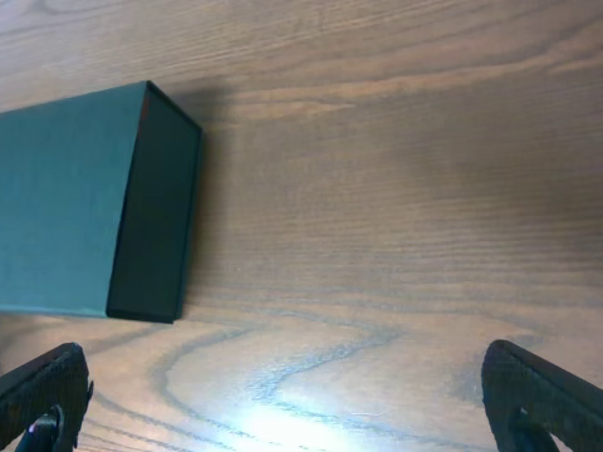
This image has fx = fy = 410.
From the camera's point of view, is the surface at (278, 138) or the surface at (78, 273) farther away? Answer in a sentence.
Between the surface at (278, 138) and the surface at (78, 273), the one that lies farther from the camera is the surface at (278, 138).

How much distance separates the camera from the surface at (37, 313)? Answer in a sentence.
The surface at (37, 313) lies at roughly 277 millimetres from the camera.

Is the surface at (182, 147) less than 550 millimetres out from the lens? (yes/no)
Yes

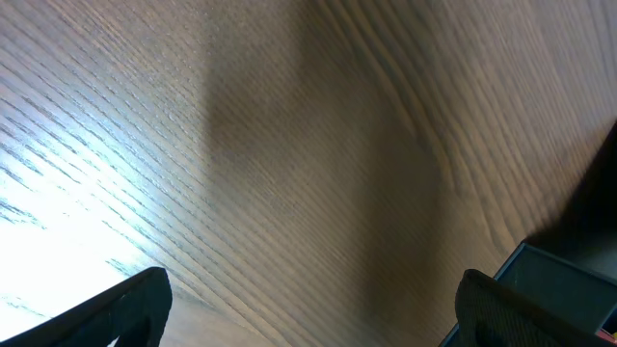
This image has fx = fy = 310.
From the camera's point of view, is the surface at (226, 113) or the surface at (564, 40) farther away? Answer in a sentence.
Between the surface at (226, 113) and the surface at (564, 40), the one that lies farther from the camera is the surface at (564, 40).

How much distance separates the camera from the surface at (512, 19)? Answer in a sentence.
The surface at (512, 19) lies at roughly 241 millimetres from the camera.

Is the surface at (479, 224) less than 600 millimetres out from the lens? (yes/no)
Yes

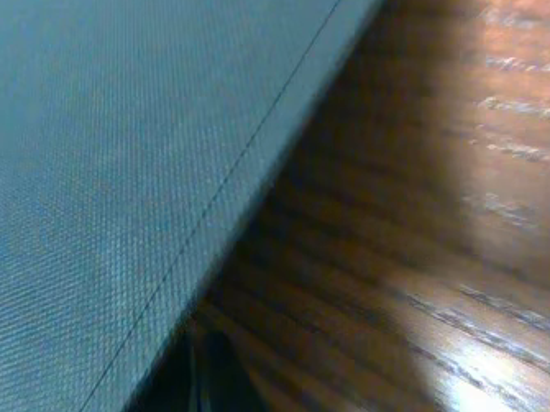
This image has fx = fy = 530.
How much distance separates the camera from the surface at (143, 81)? Answer in a sentence.
The surface at (143, 81) lies at roughly 99 millimetres from the camera.

Is the surface at (206, 54) less than 40 millimetres out from the lens? (yes/no)
No

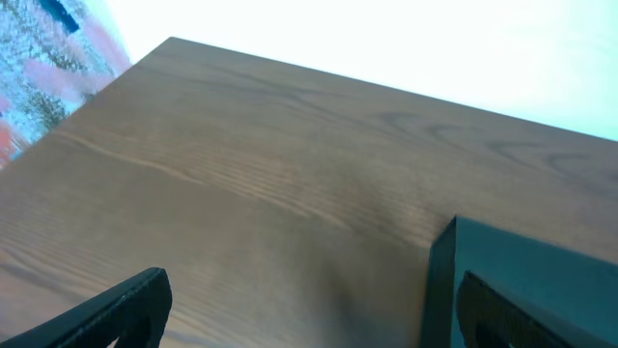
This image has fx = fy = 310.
How much distance separates the camera from the surface at (123, 53)? Answer in a sentence.
The surface at (123, 53) lies at roughly 862 millimetres from the camera.

Is the surface at (408, 85) less than 300 millimetres out from the lens? (yes/no)
No

